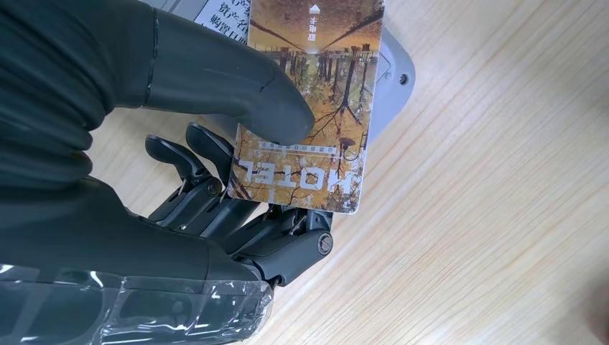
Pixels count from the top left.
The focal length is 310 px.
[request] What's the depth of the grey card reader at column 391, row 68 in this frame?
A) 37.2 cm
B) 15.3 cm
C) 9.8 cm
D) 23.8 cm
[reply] B
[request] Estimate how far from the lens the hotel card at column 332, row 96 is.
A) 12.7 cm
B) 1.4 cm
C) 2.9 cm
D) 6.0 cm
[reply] A
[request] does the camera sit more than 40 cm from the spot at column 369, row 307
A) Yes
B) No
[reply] B
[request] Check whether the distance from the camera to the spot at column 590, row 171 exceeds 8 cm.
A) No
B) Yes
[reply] B
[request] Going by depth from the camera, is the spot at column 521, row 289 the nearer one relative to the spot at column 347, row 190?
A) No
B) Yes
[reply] A
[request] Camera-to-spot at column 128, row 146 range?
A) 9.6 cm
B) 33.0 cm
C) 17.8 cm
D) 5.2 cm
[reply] C
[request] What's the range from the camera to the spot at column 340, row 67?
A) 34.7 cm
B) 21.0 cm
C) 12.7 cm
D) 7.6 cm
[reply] C
